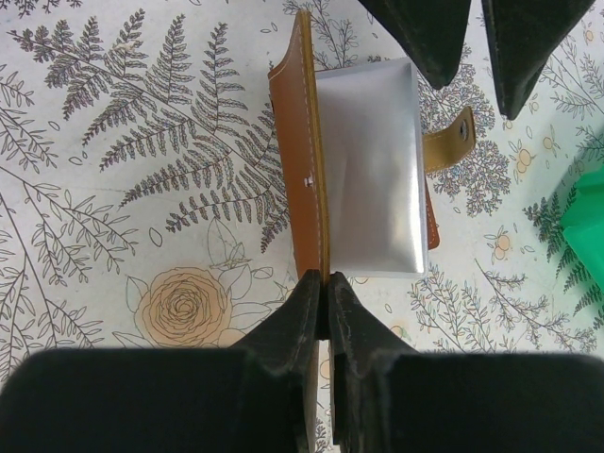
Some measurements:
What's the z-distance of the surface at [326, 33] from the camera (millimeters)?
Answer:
approximately 222 mm
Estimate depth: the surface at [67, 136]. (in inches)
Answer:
approximately 7.2 in
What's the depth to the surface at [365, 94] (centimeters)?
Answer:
approximately 18.9 cm
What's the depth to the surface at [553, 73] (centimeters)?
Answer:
approximately 27.4 cm
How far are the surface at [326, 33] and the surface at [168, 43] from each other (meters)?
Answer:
approximately 0.082 m
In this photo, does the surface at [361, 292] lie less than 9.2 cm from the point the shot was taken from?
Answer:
no
